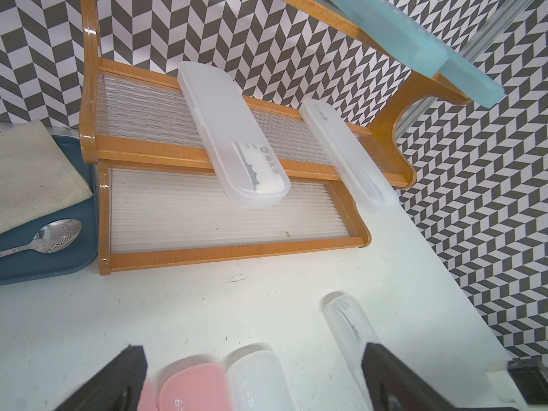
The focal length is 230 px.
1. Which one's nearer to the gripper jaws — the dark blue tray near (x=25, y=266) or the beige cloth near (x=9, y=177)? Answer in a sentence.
It's the dark blue tray.
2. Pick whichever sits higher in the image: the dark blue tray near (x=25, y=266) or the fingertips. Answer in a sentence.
In the image, the dark blue tray near (x=25, y=266) appears higher than the fingertips.
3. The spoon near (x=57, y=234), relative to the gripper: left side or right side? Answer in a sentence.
For the spoon near (x=57, y=234), it's left.
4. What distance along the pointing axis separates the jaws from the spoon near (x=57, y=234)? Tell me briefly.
Something like 17.9cm.
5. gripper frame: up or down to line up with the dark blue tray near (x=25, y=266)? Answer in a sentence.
The gripper should go down.
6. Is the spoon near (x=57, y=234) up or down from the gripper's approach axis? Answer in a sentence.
Go down.
